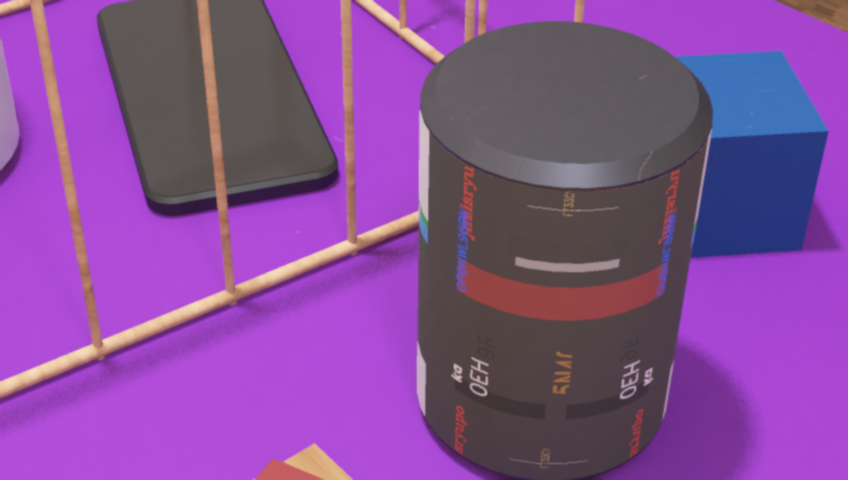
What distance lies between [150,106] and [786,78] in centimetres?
23.0

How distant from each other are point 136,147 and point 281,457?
0.509 feet

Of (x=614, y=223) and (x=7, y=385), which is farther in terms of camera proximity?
(x=7, y=385)

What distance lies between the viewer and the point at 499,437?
392mm

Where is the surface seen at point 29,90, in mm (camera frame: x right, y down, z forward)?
(-154, -58, 558)

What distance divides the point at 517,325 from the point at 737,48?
10.50 inches

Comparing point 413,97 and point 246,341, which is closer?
point 246,341

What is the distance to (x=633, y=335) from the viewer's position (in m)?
0.371

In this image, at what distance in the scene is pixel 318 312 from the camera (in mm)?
459

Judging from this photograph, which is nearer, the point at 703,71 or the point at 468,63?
the point at 468,63

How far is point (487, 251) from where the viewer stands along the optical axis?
1.162 ft

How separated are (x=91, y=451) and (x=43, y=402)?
0.086 feet

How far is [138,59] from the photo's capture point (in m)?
0.561

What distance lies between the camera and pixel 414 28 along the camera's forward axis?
1.962 ft

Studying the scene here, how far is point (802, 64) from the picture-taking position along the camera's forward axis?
22.79 inches

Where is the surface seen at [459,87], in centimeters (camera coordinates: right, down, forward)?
(0.9, -3.8, 36.0)

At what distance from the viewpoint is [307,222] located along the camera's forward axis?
1.624 ft
